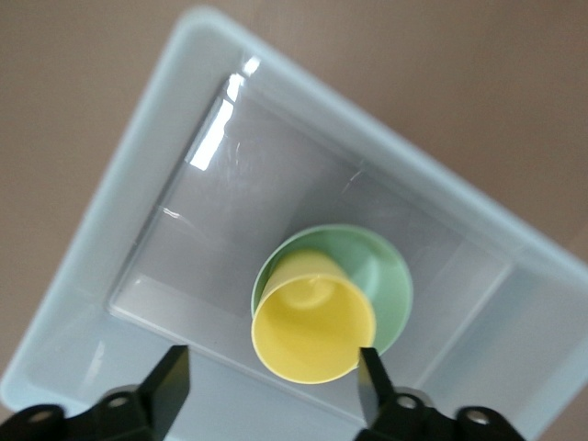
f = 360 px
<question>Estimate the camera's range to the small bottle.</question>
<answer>I don't see a small bottle.</answer>
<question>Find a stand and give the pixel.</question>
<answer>I can't spot any stand.</answer>
<question>Locate a bowl with one point.</question>
<answer><387, 275></answer>
<question>Does this frame include the cup? Reply YES or NO.</question>
<answer>YES</answer>
